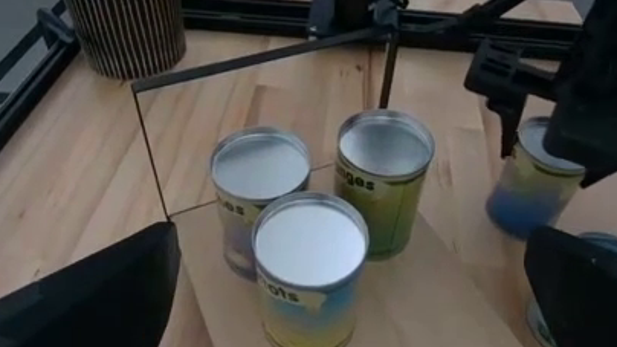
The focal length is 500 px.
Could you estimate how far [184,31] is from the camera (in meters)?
0.648

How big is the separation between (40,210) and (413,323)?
356 mm

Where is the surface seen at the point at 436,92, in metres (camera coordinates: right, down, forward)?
(0.161, -0.102, 0.618)

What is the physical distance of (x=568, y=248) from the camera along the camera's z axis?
0.307 feet

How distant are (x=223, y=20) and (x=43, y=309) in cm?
67.7

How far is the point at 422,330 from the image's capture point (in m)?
0.344

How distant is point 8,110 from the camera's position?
1.779 ft

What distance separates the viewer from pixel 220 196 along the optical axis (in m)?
0.320

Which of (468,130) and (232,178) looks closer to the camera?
(232,178)

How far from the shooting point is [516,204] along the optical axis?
0.438 meters

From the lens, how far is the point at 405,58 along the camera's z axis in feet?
2.194

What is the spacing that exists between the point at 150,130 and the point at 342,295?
1.158ft

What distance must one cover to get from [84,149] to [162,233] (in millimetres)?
481

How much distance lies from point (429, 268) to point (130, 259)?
1.065ft

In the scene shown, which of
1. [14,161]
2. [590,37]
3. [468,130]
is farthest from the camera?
[468,130]

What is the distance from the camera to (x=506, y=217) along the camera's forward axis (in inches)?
17.94

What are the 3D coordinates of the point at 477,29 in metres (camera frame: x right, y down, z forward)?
(0.237, -0.202, 0.686)

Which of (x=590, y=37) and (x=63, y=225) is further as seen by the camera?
(x=63, y=225)

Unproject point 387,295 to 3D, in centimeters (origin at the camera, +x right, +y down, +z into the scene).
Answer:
(5.8, 9.0, 36.3)

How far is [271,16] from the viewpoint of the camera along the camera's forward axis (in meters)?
0.708

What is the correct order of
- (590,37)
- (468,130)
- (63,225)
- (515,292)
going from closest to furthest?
(590,37)
(515,292)
(63,225)
(468,130)

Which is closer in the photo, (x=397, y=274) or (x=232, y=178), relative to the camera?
(x=232, y=178)

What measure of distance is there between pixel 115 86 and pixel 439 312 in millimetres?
462
